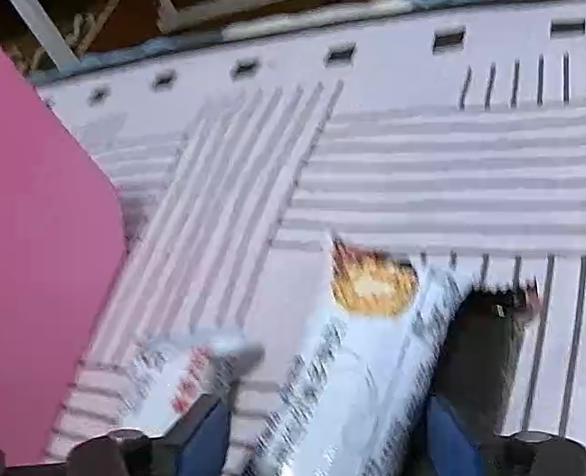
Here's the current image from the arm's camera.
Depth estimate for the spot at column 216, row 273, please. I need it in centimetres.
25.1 cm
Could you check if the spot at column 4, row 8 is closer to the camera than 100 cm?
no
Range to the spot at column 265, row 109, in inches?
12.2 in
